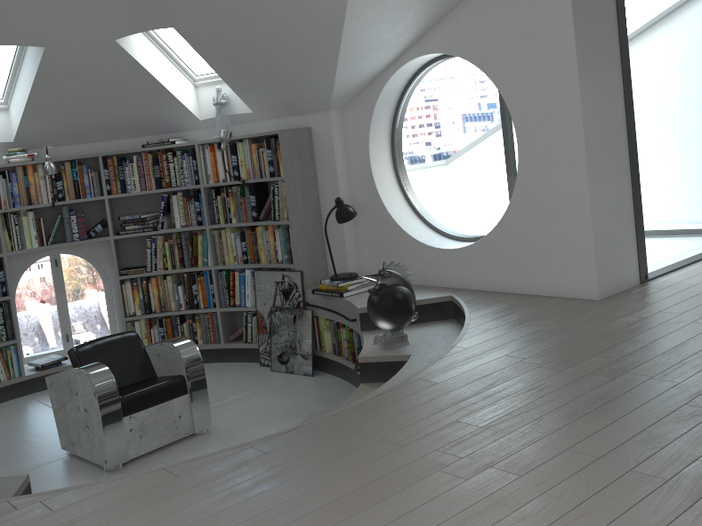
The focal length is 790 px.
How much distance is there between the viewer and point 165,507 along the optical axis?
281 cm

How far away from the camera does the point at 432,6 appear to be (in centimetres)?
538

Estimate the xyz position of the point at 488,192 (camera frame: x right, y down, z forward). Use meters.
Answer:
(4.40, -2.27, 25.30)

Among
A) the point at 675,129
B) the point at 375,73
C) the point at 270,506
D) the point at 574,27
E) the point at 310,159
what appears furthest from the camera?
the point at 675,129

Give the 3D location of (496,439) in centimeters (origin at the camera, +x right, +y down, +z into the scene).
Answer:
(55, 68, 311)

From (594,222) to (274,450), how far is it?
9.27 ft

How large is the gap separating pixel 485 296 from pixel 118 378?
2.63m

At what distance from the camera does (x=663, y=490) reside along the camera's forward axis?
101 inches

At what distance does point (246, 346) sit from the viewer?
7217 mm

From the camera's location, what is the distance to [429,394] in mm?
3698

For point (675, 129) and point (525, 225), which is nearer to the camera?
point (525, 225)

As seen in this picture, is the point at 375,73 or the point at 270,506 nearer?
the point at 270,506

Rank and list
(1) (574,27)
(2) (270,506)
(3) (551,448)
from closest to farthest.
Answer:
(2) (270,506), (3) (551,448), (1) (574,27)

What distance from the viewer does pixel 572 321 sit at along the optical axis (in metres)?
4.71

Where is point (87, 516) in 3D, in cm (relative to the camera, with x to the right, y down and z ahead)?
(-93, 89, 281)

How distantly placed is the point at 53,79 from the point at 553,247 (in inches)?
167

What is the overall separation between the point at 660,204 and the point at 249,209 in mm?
23425

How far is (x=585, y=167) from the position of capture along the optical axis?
5.03 meters

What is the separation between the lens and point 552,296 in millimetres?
5407

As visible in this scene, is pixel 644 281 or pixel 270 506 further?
pixel 644 281

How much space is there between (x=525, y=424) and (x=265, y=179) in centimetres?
403

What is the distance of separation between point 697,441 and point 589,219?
7.79 feet

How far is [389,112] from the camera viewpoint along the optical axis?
6460 millimetres
